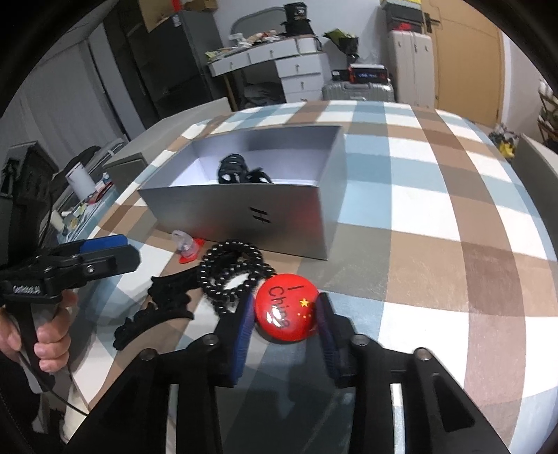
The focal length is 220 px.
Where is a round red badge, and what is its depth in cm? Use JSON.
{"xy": [286, 311], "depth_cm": 11.8}
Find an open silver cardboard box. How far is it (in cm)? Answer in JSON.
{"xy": [244, 213], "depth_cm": 14.2}
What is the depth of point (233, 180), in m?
0.186
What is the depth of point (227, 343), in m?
0.076
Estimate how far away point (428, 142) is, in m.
0.237
